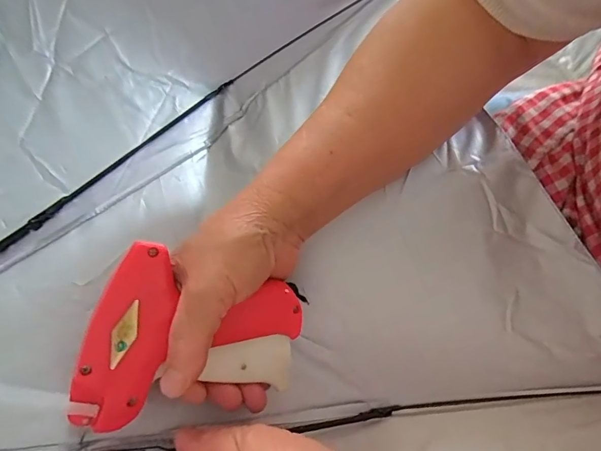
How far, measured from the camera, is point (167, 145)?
308 mm

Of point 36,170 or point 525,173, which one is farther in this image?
point 525,173

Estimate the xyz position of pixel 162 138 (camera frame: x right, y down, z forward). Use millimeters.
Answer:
(-104, -65, 306)

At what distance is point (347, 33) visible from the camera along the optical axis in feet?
1.13

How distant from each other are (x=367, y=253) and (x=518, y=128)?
150 millimetres

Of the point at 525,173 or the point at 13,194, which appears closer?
the point at 13,194

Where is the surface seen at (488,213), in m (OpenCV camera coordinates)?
(0.138, -0.009, 0.299)

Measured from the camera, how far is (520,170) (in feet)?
0.98

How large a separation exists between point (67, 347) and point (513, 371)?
29.0cm

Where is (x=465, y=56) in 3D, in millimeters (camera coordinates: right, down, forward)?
(105, -108, 259)

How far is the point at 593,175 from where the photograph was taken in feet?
0.88

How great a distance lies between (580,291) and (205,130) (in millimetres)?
298

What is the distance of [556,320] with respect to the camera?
279 millimetres

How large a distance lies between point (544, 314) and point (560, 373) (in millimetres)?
40

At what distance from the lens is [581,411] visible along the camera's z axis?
0.26 meters

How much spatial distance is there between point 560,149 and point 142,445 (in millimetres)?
342

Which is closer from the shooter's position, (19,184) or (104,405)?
(104,405)

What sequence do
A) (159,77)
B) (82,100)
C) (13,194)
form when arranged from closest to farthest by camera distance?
(13,194) → (82,100) → (159,77)

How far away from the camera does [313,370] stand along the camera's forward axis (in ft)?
0.97

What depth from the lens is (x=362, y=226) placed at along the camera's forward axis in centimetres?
31.0

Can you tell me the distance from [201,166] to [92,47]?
114 mm

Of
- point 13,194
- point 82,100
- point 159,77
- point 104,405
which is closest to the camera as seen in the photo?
point 104,405

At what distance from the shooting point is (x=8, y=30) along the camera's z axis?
27.4 cm
